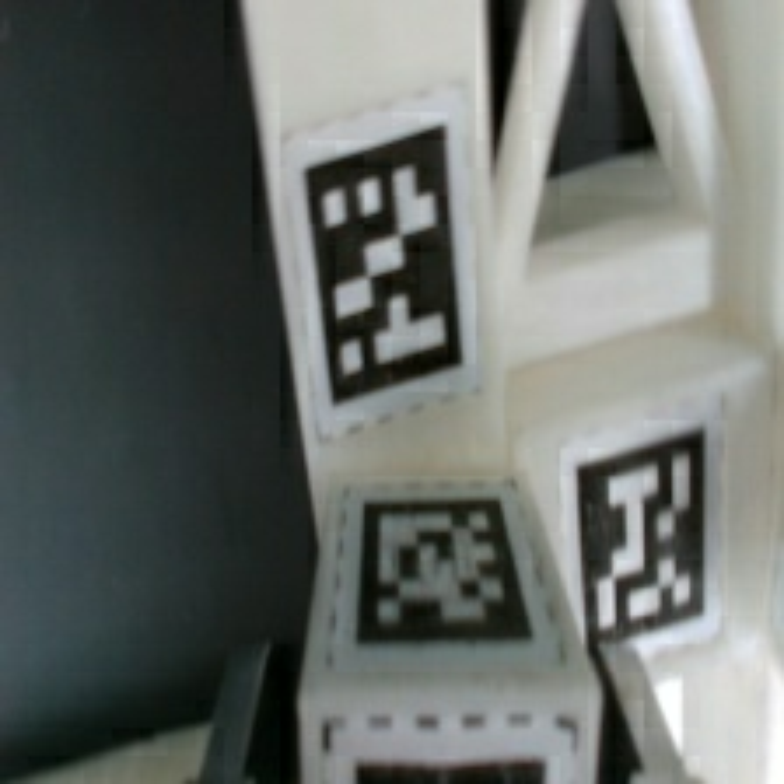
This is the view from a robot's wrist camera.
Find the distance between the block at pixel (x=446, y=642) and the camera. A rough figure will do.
6 centimetres
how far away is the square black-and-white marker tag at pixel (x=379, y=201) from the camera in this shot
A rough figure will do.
8 centimetres
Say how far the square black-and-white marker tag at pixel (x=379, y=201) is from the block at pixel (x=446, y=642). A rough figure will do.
4 centimetres
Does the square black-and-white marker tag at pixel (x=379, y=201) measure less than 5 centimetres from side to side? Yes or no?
Yes
